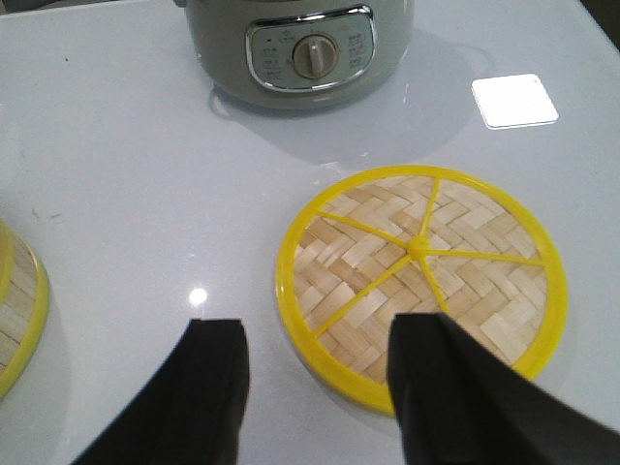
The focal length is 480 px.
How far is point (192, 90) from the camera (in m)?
0.565
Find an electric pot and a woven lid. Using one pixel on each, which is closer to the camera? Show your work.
Electric pot: at (278, 53), depth: about 43.8 cm
Woven lid: at (399, 239), depth: about 37.0 cm
Depths: 37.0 < 43.8
Answer: woven lid
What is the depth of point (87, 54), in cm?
62.5
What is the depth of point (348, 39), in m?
0.437
